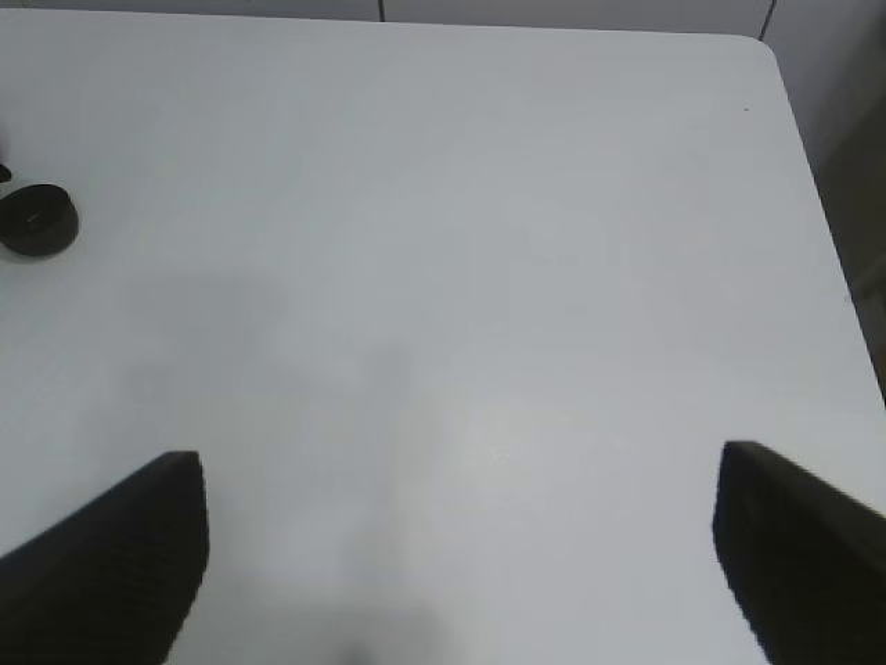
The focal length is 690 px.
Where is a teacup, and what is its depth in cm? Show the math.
Location: (38, 223)
Endpoints: (39, 184), (39, 258)
Size in the image = 258 - 184 = 74 px
Physical size ≈ 5.8 cm
Distance = focal length * physical size / size in the image = 690 * 5.8 / 74 = 54.1 cm
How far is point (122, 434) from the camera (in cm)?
42.4
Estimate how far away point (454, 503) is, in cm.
40.9
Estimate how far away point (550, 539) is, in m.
0.399
